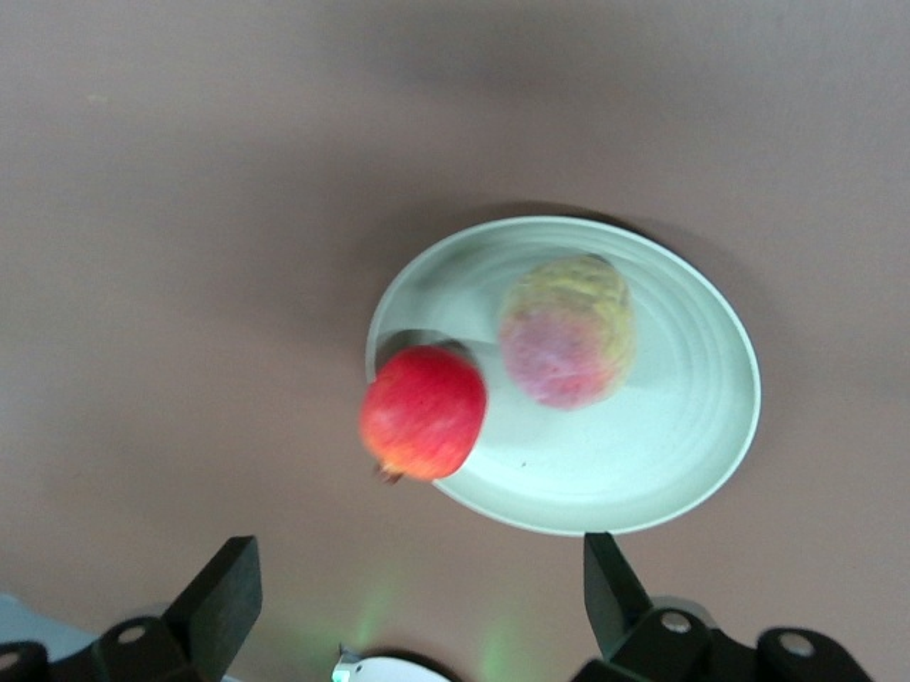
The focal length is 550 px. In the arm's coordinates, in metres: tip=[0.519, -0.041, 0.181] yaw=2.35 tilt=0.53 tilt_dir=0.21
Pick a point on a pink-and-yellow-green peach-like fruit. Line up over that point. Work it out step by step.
Pink-and-yellow-green peach-like fruit: at (566, 323)
Spot straight below the gripper: (512, 330)
Error right in the image: about 0.025 m
Error up in the image: about 0.010 m
Image right, in the arm's axes = (cos(yaw), sin(yaw)) = (cos(2.35), sin(2.35)) = (-0.703, 0.711)
Image up, in the arm's axes = (-sin(yaw), cos(yaw)) = (-0.711, -0.703)
Move = error right * image right + error up * image up = 0.025 * (-0.703, 0.711) + 0.010 * (-0.711, -0.703) = (-0.025, 0.011) m
Goal = tip + move = (0.519, -0.041) + (-0.025, 0.011) = (0.494, -0.030) m
Length of the move = sqrt((-0.025)^2 + 0.011^2) = 0.027 m
Lined up to begin with (within 0.02 m)? 0.027 >= 0.02, so no
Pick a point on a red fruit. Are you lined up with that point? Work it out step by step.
Red fruit: at (424, 404)
Spot straight below the gripper: (512, 330)
Error right in the image: about -0.045 m
Error up in the image: about -0.050 m
Image right, in the arm's axes = (cos(yaw), sin(yaw)) = (cos(2.35), sin(2.35)) = (-0.703, 0.711)
Image up, in the arm's axes = (-sin(yaw), cos(yaw)) = (-0.711, -0.703)
Move = error right * image right + error up * image up = -0.045 * (-0.703, 0.711) + (-0.050) * (-0.711, -0.703) = (0.067, 0.003) m
Goal = tip + move = (0.519, -0.041) + (0.067, 0.003) = (0.586, -0.038) m
Length of the move = sqrt(0.067^2 + 0.003^2) = 0.067 m
Lined up (within 0.02 m)? 0.067 >= 0.02, so no
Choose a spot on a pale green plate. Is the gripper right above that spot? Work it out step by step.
Pale green plate: at (620, 465)
Spot straight below the gripper: (512, 330)
Error right in the image: about 0.067 m
Error up in the image: about -0.118 m
Image right, in the arm's axes = (cos(yaw), sin(yaw)) = (cos(2.35), sin(2.35)) = (-0.703, 0.711)
Image up, in the arm's axes = (-sin(yaw), cos(yaw)) = (-0.711, -0.703)
Move = error right * image right + error up * image up = 0.067 * (-0.703, 0.711) + (-0.118) * (-0.711, -0.703) = (0.037, 0.131) m
Goal = tip + move = (0.519, -0.041) + (0.037, 0.131) = (0.556, 0.090) m
Length of the move = sqrt(0.037^2 + 0.131^2) = 0.136 m
Lined up (within 0.02 m)? 0.136 >= 0.02, so no
